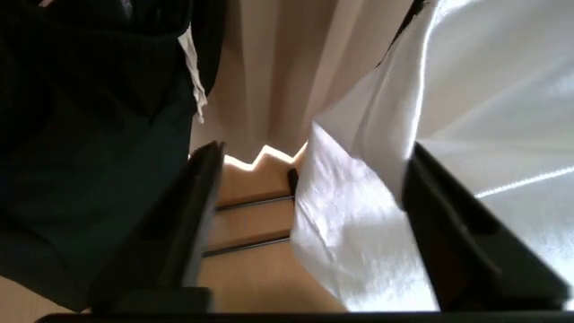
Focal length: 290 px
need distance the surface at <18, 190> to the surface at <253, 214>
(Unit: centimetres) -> 96.7
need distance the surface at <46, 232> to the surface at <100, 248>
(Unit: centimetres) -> 8.9
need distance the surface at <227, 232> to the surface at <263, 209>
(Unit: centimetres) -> 17.1
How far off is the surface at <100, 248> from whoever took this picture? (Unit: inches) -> 14.5
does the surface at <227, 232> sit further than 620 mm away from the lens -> yes
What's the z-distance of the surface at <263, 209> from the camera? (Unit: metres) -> 1.208
